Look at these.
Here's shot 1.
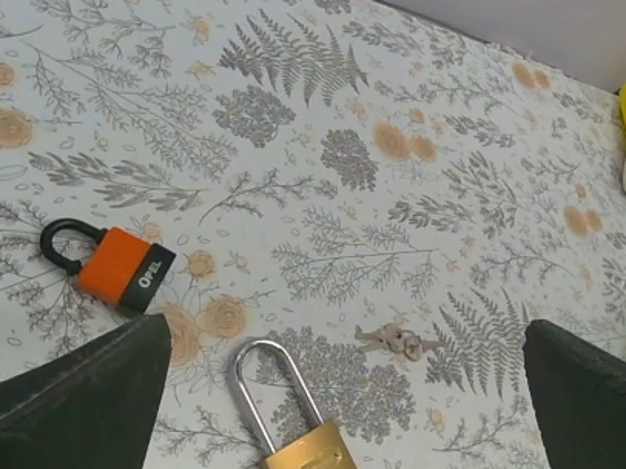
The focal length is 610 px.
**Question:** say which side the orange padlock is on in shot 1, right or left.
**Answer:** left

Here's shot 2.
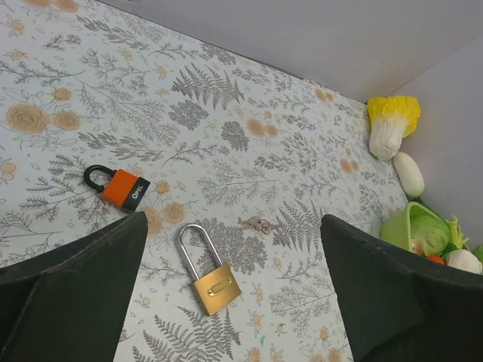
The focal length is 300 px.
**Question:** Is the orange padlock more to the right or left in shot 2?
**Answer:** left

